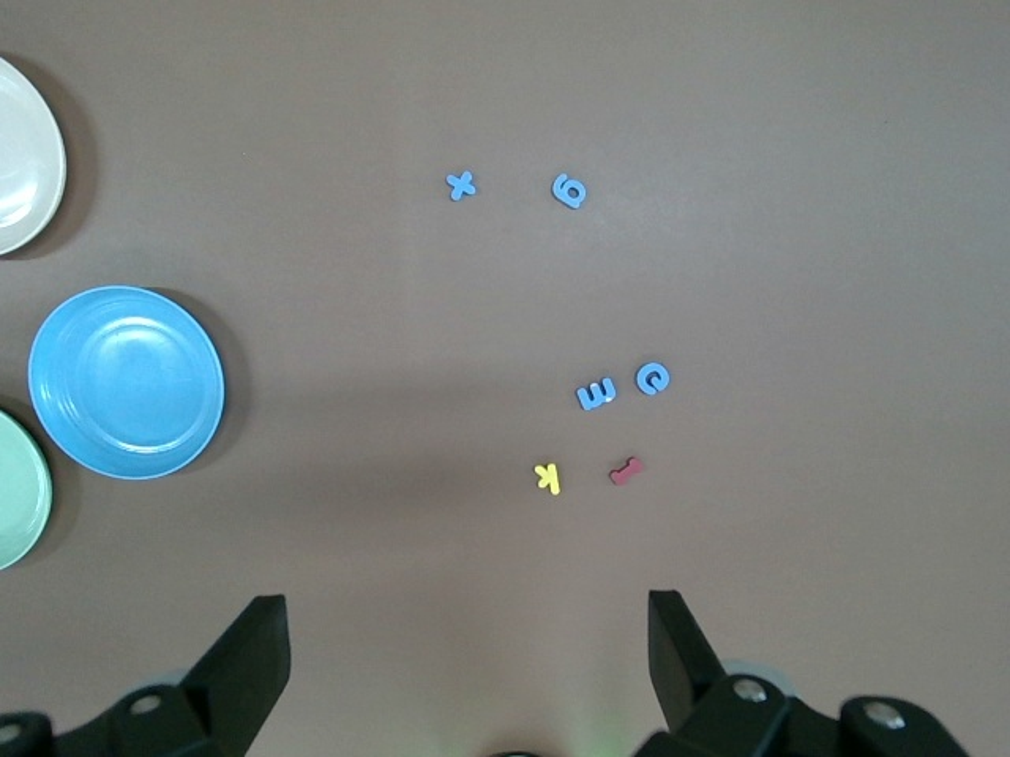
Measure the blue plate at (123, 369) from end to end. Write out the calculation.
Actual size ≈ 19.4 cm
Endpoints: (29, 382), (223, 382)
Size in pixels = 223 − 29 = 194 px
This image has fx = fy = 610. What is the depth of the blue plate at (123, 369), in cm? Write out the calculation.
Depth = focal length × actual size / size in pixels = 610 × 19.4 / 194 = 61.0 cm
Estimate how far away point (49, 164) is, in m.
0.590
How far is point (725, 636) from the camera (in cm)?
67.2
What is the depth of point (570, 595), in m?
0.667
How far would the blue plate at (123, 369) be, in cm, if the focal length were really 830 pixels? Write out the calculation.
Depth = focal length × actual size / size in pixels = 830 × 19.4 / 194 = 83.0 cm
